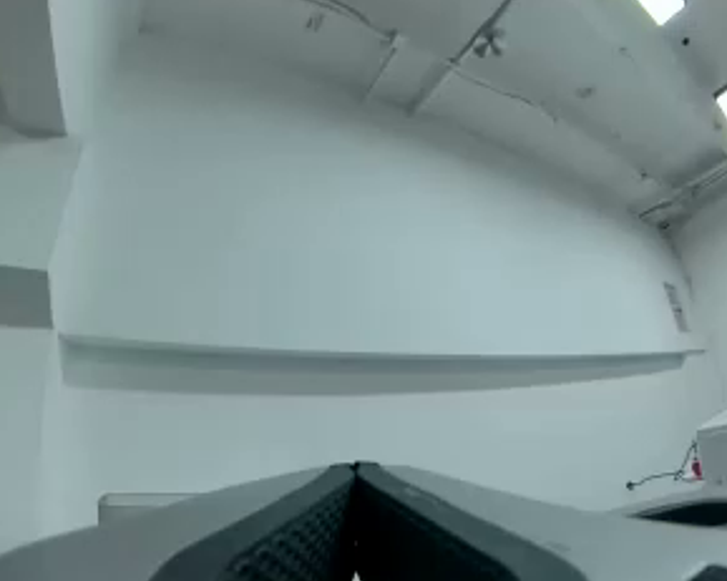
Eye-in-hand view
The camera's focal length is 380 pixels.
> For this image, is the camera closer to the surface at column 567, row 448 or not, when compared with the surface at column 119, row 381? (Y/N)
N.
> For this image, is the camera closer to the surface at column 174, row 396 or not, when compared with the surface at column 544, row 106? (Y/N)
Y.
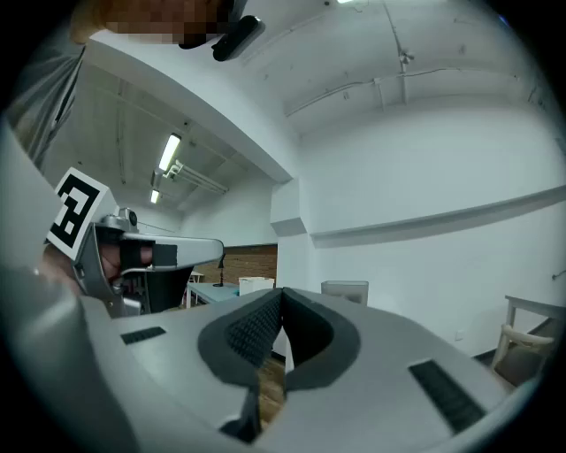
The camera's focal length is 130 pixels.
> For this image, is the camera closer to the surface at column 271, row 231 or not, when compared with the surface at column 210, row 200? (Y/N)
Y.
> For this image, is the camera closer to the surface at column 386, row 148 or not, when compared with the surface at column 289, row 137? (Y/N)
Y.
